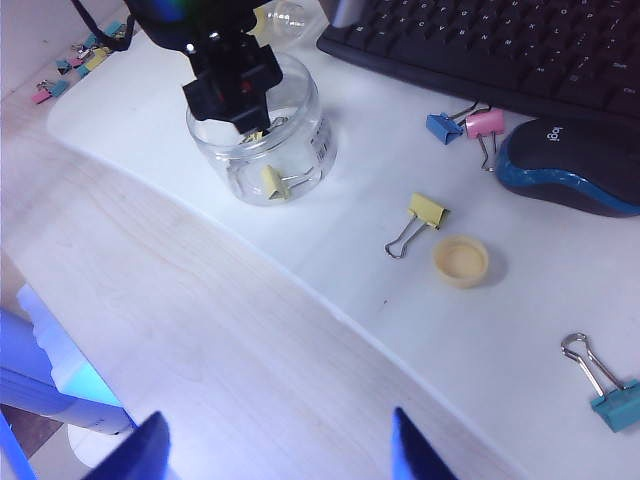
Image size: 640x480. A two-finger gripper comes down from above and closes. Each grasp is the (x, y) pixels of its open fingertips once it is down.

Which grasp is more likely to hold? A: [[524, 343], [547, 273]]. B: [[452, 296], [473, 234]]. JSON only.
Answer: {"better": "B", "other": "misses"}

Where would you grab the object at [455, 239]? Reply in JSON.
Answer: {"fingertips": [[416, 265], [506, 262]]}

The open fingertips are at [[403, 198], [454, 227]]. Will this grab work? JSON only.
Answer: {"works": true}

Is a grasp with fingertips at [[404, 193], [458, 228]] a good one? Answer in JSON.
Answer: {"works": true}

